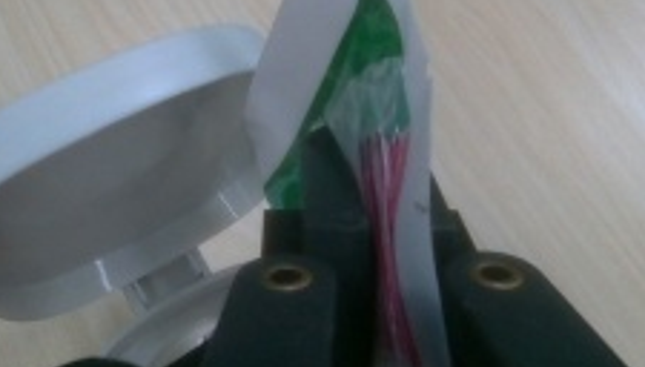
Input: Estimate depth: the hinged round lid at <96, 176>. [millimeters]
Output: about 110 millimeters
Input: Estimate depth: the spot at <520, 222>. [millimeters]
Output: about 307 millimeters
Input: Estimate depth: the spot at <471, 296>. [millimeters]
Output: about 69 millimeters
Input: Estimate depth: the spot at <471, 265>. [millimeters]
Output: about 75 millimeters
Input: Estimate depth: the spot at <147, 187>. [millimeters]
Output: about 129 millimeters
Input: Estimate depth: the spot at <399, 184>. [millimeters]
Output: about 80 millimeters
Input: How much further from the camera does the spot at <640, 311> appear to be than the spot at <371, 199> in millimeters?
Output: about 219 millimeters
